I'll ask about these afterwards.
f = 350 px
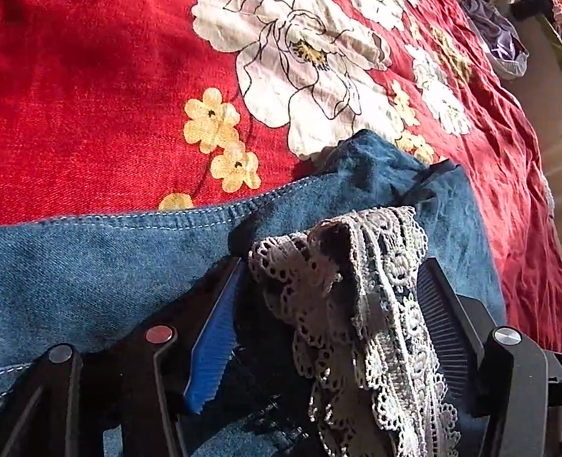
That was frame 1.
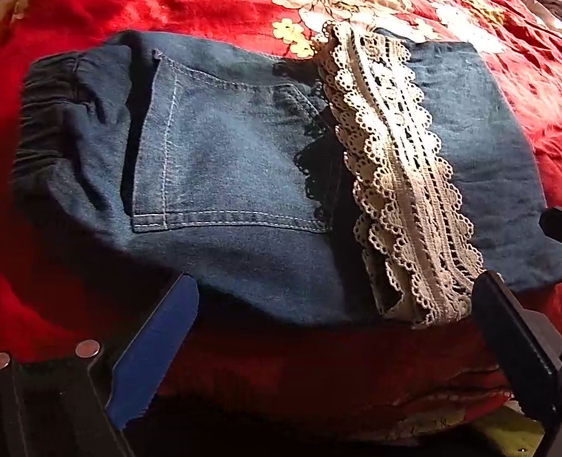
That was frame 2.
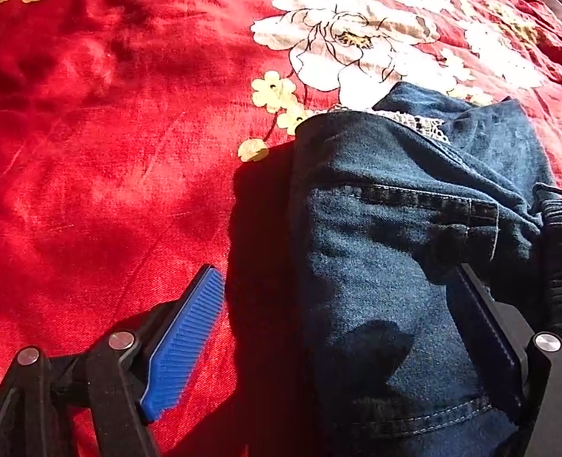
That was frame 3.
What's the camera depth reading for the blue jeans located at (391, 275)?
Approx. 12.7 cm.
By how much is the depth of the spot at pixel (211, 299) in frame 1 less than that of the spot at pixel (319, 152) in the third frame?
5.3 cm.
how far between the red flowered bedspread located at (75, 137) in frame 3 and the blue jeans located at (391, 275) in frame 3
Approx. 17.5 cm.
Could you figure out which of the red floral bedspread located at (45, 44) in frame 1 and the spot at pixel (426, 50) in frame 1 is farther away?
The spot at pixel (426, 50) in frame 1.
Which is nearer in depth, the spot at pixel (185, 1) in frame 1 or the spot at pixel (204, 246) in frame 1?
The spot at pixel (204, 246) in frame 1.
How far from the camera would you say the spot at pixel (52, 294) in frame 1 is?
Approx. 7.4 cm.
